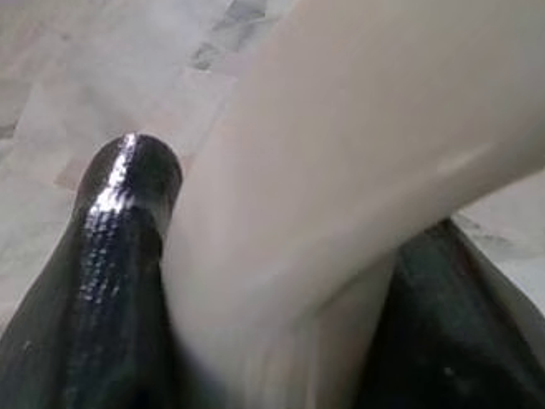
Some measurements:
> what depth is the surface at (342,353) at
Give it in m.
Estimated at 0.07 m.
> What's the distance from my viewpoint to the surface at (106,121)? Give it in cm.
Roughly 117 cm.
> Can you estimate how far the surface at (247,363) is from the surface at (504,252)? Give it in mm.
~875 mm
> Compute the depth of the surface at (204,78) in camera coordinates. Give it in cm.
Maybe 116 cm.
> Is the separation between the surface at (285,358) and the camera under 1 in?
No
